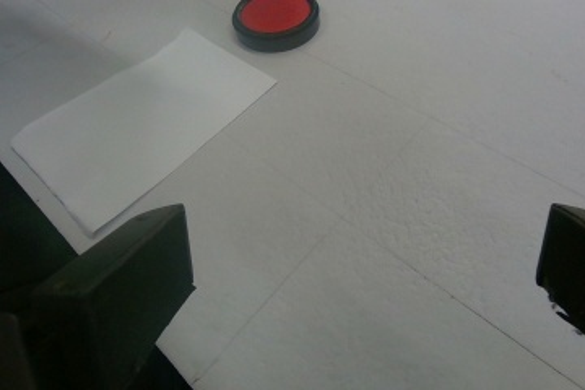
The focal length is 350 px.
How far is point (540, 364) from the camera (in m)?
0.15
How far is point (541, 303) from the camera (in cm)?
16.7
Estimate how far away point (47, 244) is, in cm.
20.0
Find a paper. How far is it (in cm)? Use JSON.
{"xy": [140, 122], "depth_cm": 24.1}
